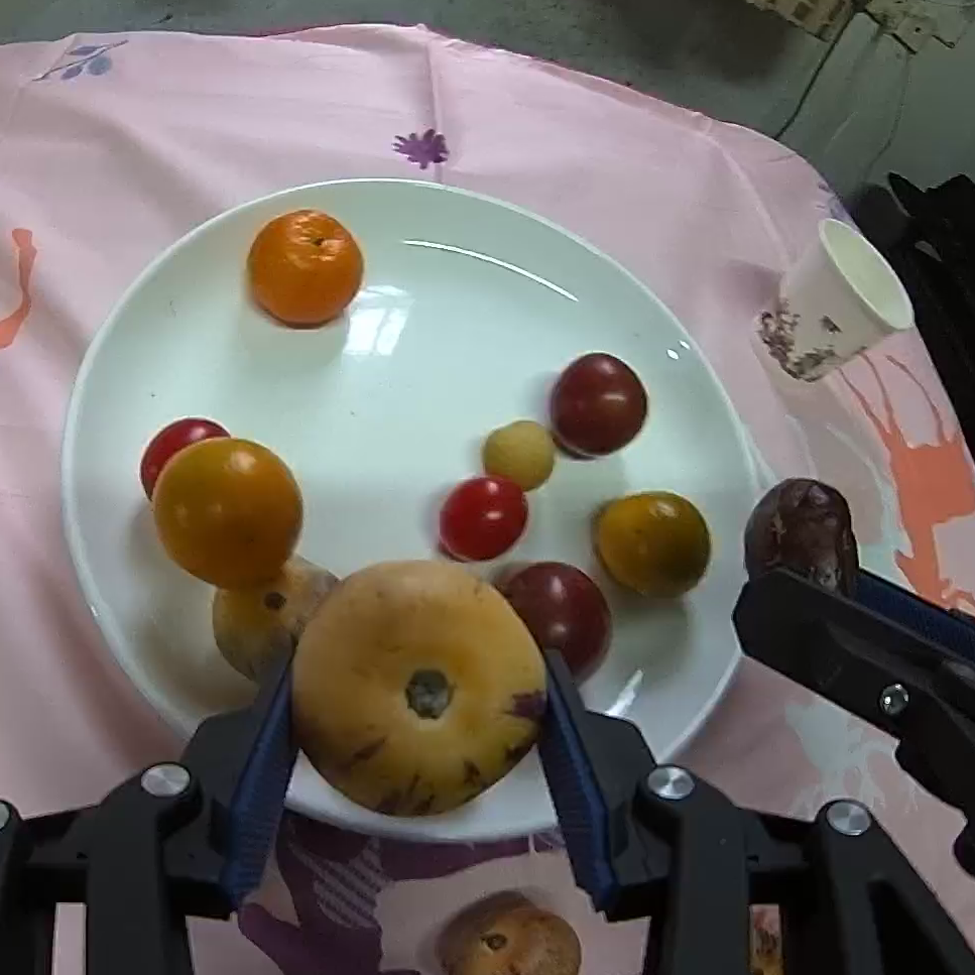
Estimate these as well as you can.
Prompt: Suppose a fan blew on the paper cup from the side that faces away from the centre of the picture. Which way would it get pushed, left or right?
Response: left

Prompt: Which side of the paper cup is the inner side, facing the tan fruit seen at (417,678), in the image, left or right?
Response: left

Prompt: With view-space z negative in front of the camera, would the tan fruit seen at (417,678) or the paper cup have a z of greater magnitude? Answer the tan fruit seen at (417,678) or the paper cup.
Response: the paper cup

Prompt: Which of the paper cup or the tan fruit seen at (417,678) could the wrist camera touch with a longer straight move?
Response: the paper cup

